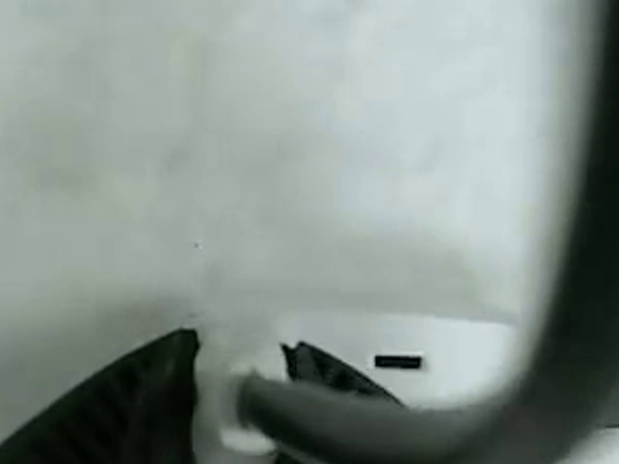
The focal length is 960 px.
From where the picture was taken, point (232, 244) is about 15 cm away.
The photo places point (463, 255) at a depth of 15 cm.
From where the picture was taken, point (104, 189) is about 15 cm away.
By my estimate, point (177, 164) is 15 cm from the camera.
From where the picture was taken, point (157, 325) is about 15 cm away.
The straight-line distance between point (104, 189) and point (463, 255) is 6 cm.
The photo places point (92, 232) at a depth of 15 cm.
